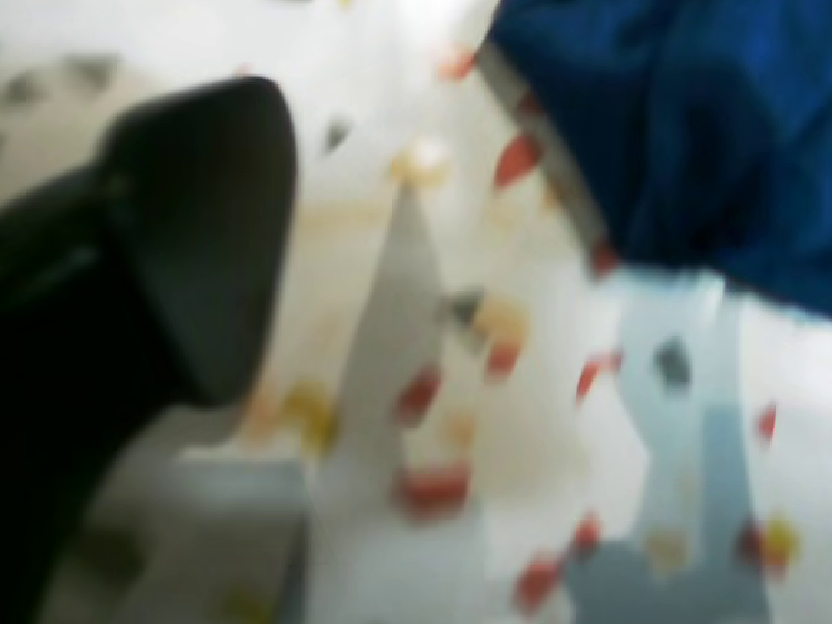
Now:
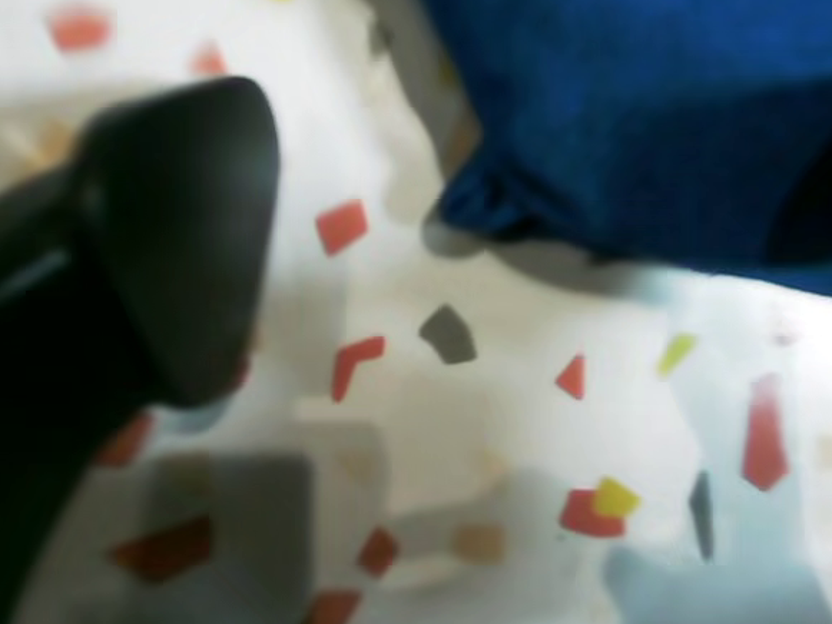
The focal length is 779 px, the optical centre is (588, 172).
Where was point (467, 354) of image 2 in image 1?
[688, 377]
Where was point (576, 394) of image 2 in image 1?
[770, 431]
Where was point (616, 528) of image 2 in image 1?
[784, 556]
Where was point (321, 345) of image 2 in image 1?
[577, 343]
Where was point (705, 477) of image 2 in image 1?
out of view
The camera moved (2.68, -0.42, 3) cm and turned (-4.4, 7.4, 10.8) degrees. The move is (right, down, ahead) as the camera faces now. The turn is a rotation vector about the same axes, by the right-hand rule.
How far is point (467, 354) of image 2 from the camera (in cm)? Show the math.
Match in image 1: (688, 377)
Lens distortion: small
With the camera's turn undone = (688, 377) rotated by (4.4, -7.4, -10.8) degrees = (617, 300)
Parallax in x = 617 - 467 = 150 px
Pixels from centre = 617 - 588 = 29 px
Depth = (focal length × move right - pixels from centre × move ahead) / parallax = (779 × 2.68 - 29 × 3) / 150 = (2087.72 - 87) / 150 = 2000.72 / 150 = 13.3 cm
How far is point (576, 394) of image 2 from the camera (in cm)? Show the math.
Match in image 1: (770, 431)
Lens distortion: small
With the camera's turn undone = (770, 431) rotated by (4.4, -7.4, -10.8) degrees = (702, 334)
Parallax in x = 702 - 576 = 126 px
Pixels from centre = 702 - 588 = 114 px
Depth = (focal length × move right - pixels from centre × move ahead) / parallax = (779 × 2.68 - 114 × 3) / 126 = (2087.72 - 342) / 126 = 1745.72 / 126 = 13.9 cm
